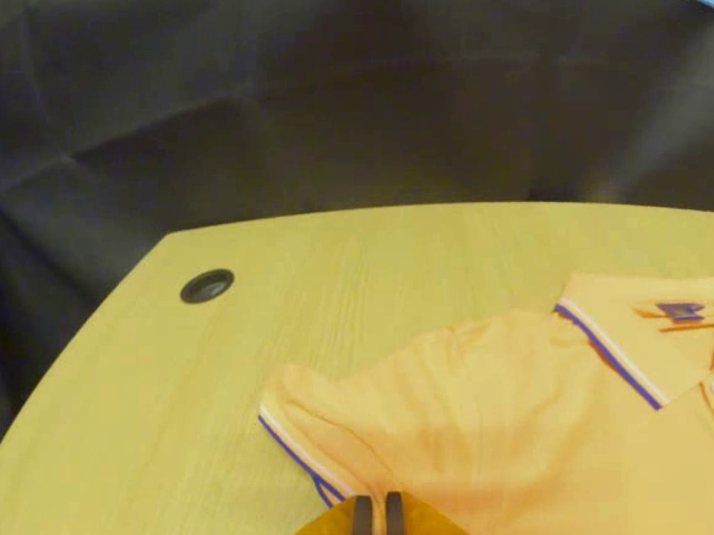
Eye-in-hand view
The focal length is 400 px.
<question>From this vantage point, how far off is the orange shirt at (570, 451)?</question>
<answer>about 14.9 centimetres</answer>
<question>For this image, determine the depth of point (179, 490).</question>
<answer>about 16.6 centimetres</answer>
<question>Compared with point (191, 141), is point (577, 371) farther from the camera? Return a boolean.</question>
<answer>false</answer>
